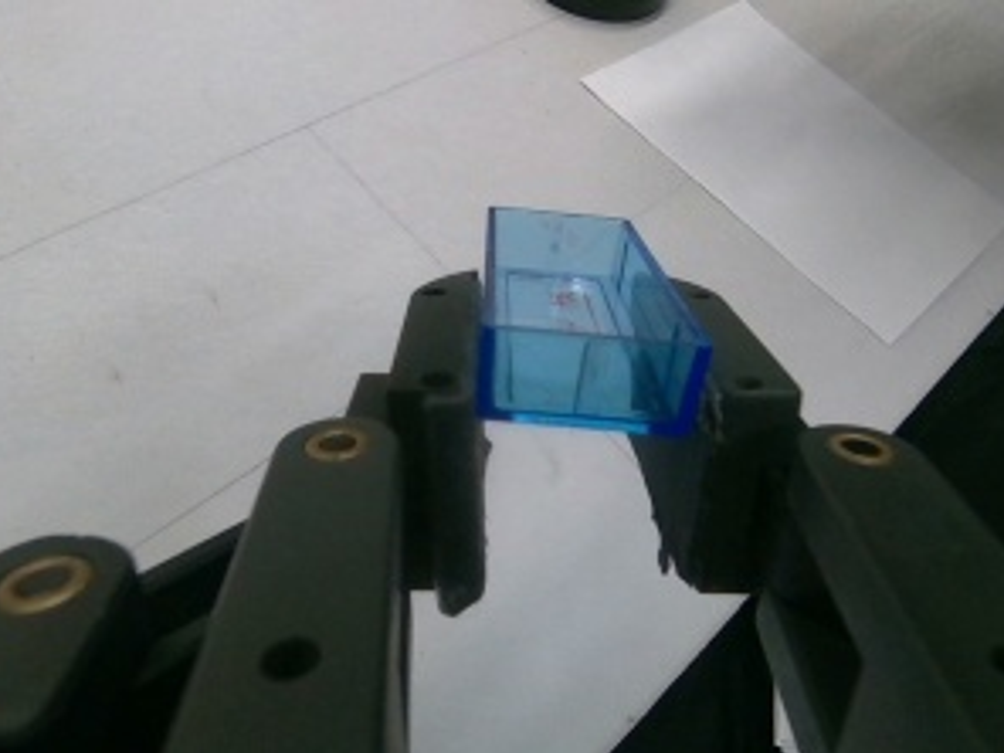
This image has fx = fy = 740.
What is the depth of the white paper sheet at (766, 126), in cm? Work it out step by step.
Actual size ≈ 14.7 cm
Edge pixels: (665, 42), (951, 280)
Size in the image = sqrt((951 - 665)^2 + (280 - 42)^2) = 372 px
Distance = focal length * actual size / size in the image = 740 * 14.7 / 372 = 29.2 cm
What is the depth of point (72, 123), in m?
0.225
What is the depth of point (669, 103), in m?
0.285
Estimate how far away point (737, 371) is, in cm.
9.2
